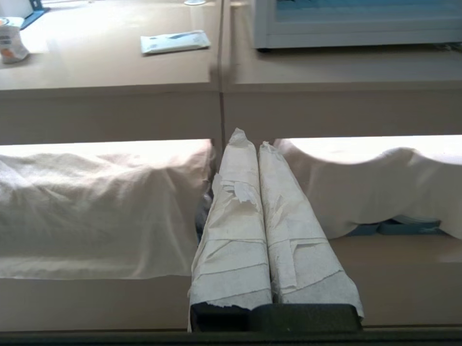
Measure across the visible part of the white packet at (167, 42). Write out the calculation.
Physical size ~ 11.7 cm
Edge pixels: (141, 45), (207, 38)
Size in pixels = sqrt((207 - 141)**2 + (45 - 38)**2) = 66 px
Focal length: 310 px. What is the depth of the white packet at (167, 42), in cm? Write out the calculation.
Depth = focal length * physical size / size in pixels = 310 * 11.7 / 66 = 55.0 cm
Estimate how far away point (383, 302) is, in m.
0.903
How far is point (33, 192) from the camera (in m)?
0.759
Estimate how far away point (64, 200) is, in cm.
75.5
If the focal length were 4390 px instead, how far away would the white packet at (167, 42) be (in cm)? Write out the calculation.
Depth = focal length * physical size / size in pixels = 4390 * 11.7 / 66 = 778.2 cm
